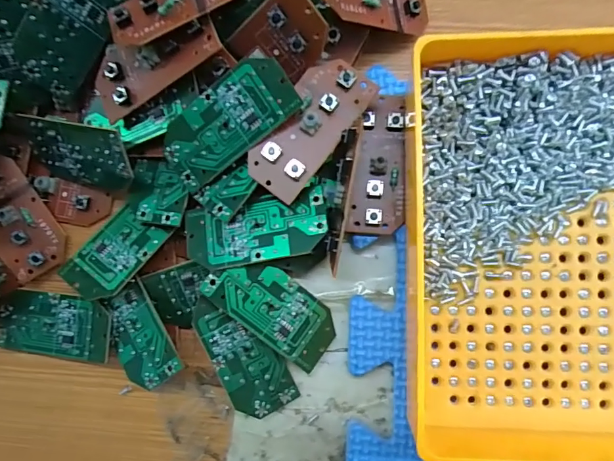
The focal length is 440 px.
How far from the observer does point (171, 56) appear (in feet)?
0.60

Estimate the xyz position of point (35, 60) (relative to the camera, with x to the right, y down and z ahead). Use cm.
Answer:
(-12.0, -7.5, 19.5)

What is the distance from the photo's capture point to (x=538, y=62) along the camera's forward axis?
0.16 metres

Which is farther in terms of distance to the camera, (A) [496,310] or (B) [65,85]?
(B) [65,85]

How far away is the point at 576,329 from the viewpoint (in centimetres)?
17.1

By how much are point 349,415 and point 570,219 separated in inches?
4.82

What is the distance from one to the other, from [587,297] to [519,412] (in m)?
0.05

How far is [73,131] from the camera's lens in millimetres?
185

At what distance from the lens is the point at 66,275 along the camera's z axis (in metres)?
0.19

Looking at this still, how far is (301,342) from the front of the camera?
0.622 feet

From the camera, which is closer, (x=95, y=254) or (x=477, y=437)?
(x=477, y=437)

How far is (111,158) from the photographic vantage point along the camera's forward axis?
0.607 feet

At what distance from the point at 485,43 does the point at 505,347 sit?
0.12 meters

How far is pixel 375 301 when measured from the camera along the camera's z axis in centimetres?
19.3

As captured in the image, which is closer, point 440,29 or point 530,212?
point 530,212

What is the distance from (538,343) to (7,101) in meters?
0.25

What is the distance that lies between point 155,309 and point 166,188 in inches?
2.13

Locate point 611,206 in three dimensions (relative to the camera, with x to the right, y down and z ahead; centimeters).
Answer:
(11.9, -0.9, 17.5)

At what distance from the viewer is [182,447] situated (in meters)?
0.20

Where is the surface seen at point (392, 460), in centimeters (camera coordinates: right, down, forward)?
(3.6, 9.8, 18.3)

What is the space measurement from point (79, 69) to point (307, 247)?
13.2cm
